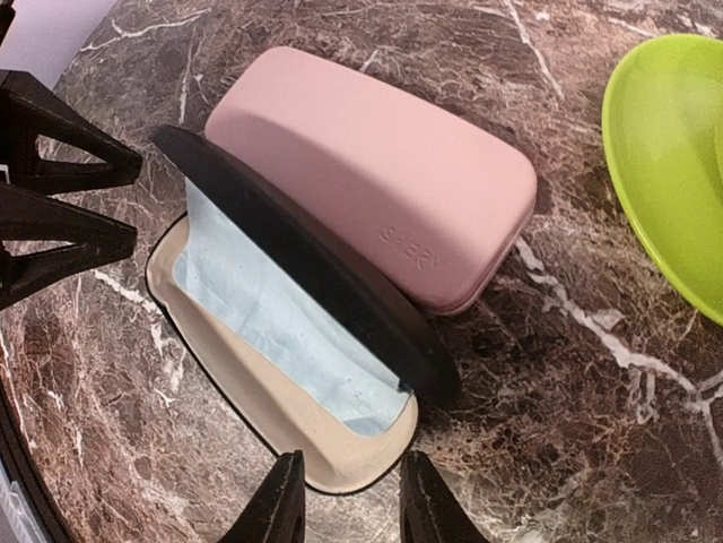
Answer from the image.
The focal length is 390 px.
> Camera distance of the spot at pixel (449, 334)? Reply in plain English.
About 15.3 centimeters.
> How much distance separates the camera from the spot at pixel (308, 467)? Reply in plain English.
14.1 centimeters or so.
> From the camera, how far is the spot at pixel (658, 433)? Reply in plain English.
Roughly 11.2 centimeters from the viewpoint.
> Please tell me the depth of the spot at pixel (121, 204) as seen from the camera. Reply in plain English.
It's roughly 24.9 centimeters from the lens.
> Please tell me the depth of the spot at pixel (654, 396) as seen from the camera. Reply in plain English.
11.6 centimeters from the camera.
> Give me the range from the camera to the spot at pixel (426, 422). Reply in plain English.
I'd estimate 14.8 centimeters.
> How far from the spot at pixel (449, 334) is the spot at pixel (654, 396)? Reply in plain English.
Roughly 9.3 centimeters.
